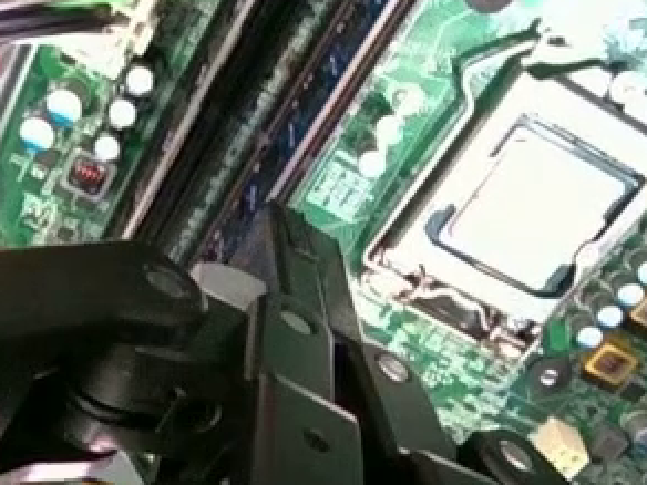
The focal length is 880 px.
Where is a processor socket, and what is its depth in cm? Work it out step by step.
Location: (541, 180)
Opposite edges: (428, 313), (605, 102)
Size in the image = sqrt((605 - 428)^2 + (313 - 102)^2) = 275 px
Real size: about 6.5 cm
Depth = focal length * real size / size in the image = 880 * 6.5 / 275 = 20.8 cm
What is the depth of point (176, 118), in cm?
18.8
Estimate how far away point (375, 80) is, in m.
0.196
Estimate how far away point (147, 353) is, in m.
0.111
